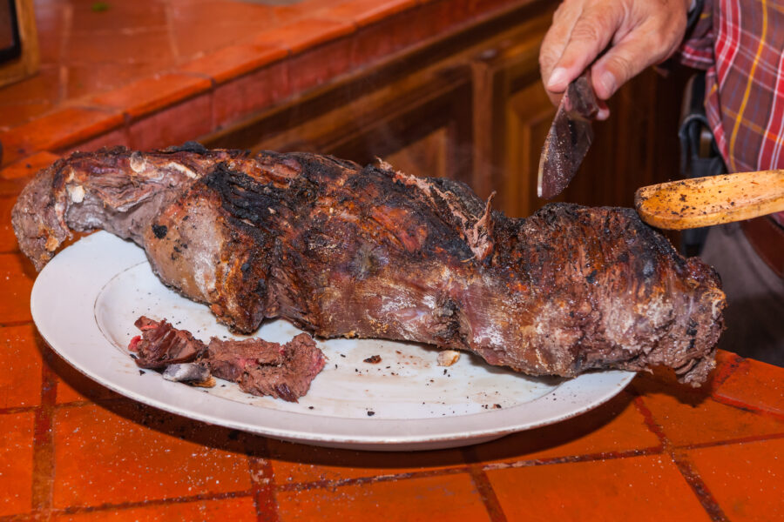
the knife @ x=567, y=137 grasp width = 3.5 cm
real-world larger the roasted meat @ x=389, y=259/the white oval plate @ x=335, y=397 = the roasted meat
the sliced meat piece @ x=267, y=365 long side = 8.3 cm
